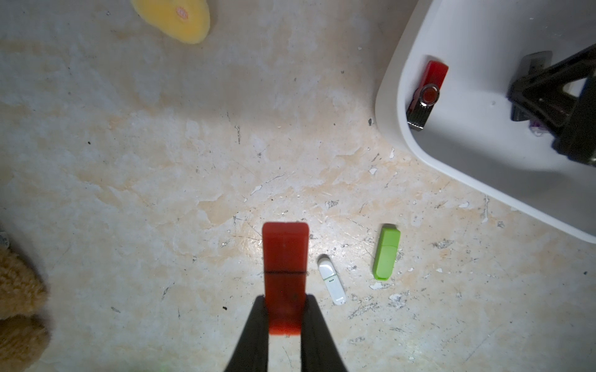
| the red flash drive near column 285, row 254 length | 0.041 m |
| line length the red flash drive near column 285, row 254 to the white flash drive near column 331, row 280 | 0.187 m |
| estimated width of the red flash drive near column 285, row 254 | 0.015 m |
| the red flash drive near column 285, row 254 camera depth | 0.072 m |
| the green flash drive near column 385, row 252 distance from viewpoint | 0.228 m |
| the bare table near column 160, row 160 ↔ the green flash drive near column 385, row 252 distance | 0.252 m |
